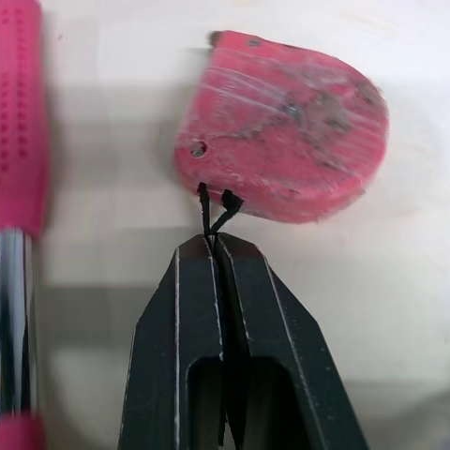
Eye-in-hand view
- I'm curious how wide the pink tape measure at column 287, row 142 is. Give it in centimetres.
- I'd say 5.3 cm.
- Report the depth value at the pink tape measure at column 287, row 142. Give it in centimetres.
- I'd estimate 9.7 cm.
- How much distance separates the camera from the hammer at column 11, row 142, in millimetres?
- Maybe 108 mm.
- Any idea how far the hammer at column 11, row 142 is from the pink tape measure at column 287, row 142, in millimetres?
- Around 78 mm.
